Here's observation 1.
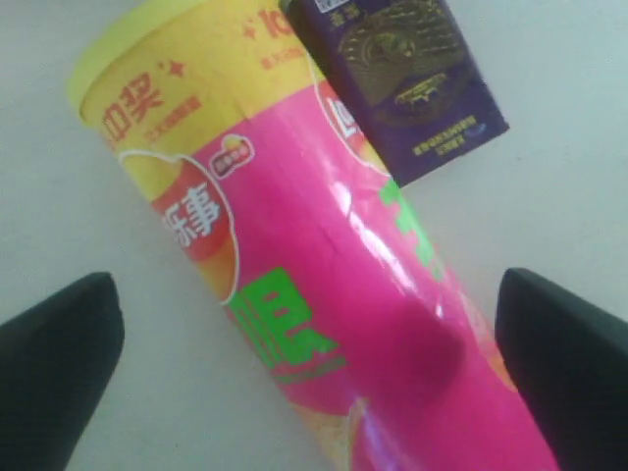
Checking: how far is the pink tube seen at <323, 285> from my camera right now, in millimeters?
114 millimeters.
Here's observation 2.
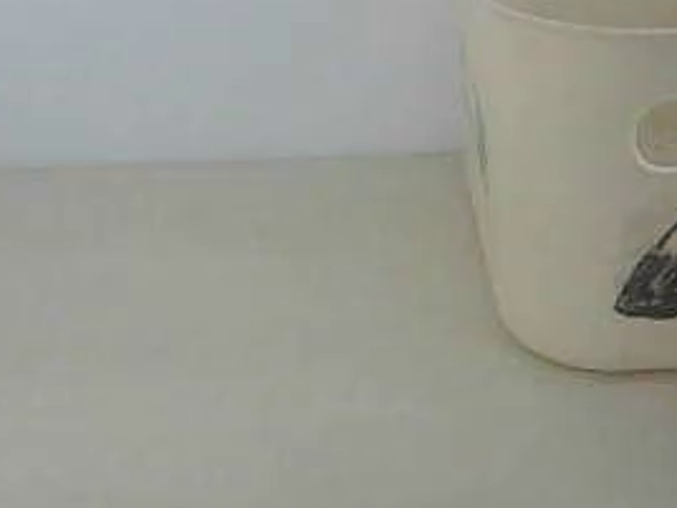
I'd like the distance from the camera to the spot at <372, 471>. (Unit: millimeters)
445 millimeters.
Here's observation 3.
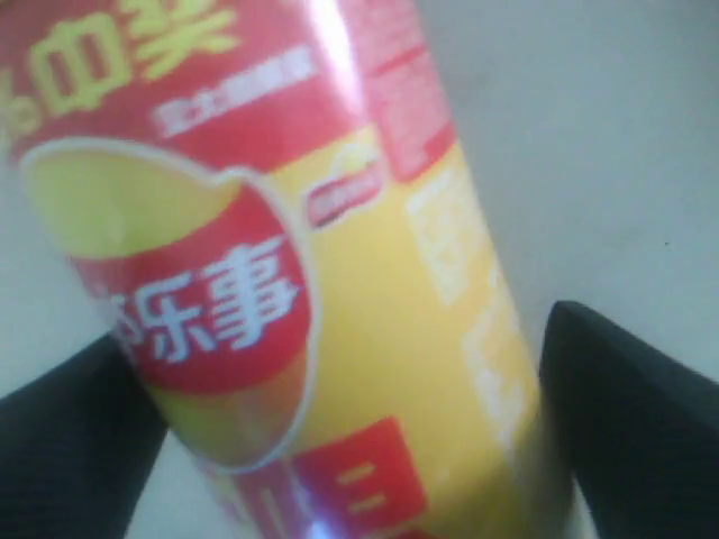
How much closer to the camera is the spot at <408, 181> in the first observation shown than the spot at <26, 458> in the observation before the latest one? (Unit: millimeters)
304 millimeters.
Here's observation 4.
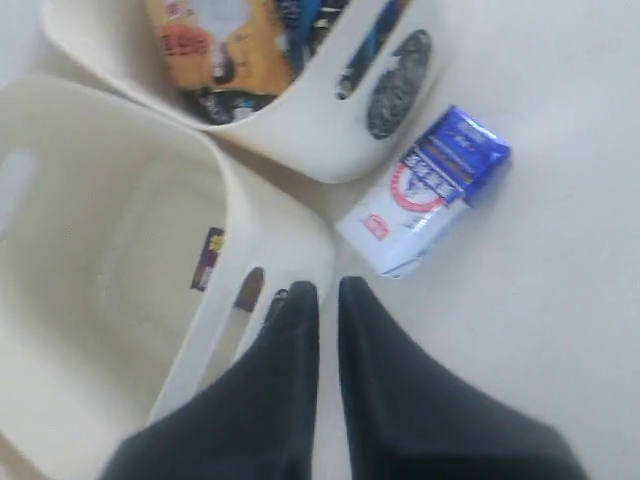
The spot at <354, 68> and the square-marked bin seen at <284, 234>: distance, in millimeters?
94 millimeters.
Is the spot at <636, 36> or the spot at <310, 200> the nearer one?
The spot at <636, 36>.
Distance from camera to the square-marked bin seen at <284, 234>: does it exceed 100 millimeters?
Yes.
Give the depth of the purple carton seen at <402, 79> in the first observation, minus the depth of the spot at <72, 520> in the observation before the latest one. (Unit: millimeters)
90 millimeters.
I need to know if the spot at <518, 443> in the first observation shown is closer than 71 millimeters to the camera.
No.
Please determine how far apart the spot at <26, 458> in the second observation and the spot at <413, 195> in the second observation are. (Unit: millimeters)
266 millimeters.
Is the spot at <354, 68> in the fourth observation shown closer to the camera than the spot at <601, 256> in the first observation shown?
No.
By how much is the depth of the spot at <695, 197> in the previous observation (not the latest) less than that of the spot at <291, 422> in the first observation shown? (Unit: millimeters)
36 millimeters.
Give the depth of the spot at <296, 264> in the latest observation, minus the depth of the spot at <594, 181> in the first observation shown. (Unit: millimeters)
84 millimeters.
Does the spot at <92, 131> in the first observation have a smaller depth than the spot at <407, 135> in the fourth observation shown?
Yes.
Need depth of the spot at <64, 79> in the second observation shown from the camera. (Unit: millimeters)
678 millimeters.
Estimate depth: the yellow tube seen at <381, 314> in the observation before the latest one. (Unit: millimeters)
72 millimeters.
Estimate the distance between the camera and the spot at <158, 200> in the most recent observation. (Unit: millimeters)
440 millimeters.
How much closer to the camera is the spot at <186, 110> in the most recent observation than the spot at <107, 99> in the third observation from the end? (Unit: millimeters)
342 millimeters.
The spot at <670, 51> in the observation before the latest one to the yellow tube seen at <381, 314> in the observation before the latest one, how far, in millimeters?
113 millimeters.
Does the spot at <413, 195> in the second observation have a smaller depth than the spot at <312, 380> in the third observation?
No.
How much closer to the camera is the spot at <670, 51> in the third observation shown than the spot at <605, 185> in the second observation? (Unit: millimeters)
297 millimeters.
